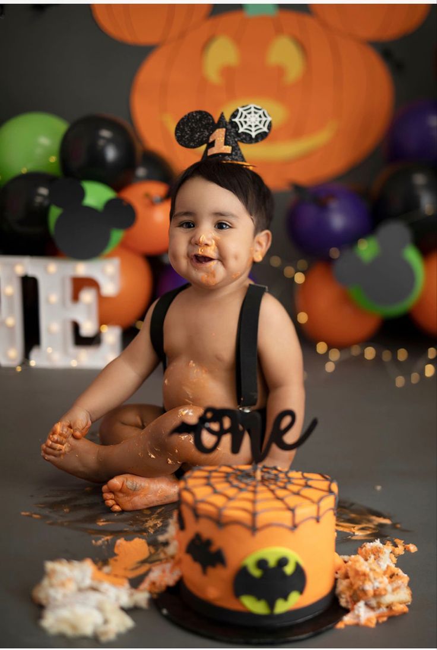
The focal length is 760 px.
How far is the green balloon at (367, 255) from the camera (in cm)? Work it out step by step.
Edge pixels: (374, 236), (375, 314)
Actual span ≈ 24.7 cm
Apparent span = √((375 − 374)² + (314 − 236)²) = 78 px
Depth = focal length × actual span ÷ apparent span = 760 × 24.7 ÷ 78 = 240.7 cm
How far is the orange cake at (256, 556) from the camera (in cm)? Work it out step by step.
Edge pixels: (177, 545), (335, 545)
Actual span ≈ 20.3 cm
Apparent span = 335 − 177 = 158 px
Depth = focal length × actual span ÷ apparent span = 760 × 20.3 ÷ 158 = 97.6 cm
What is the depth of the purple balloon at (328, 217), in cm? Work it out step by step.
Edge pixels: (286, 222), (371, 222)
Actual span ≈ 28.2 cm
Apparent span = 371 − 286 = 85 px
Depth = focal length × actual span ÷ apparent span = 760 × 28.2 ÷ 85 = 252.1 cm
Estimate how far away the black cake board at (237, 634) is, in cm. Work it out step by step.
Edge pixels: (153, 603), (342, 617)
Actual span ≈ 24.5 cm
Apparent span = √((342 − 153)² + (617 − 603)²) = 190 px
Depth = focal length × actual span ÷ apparent span = 760 × 24.5 ÷ 190 = 98.0 cm
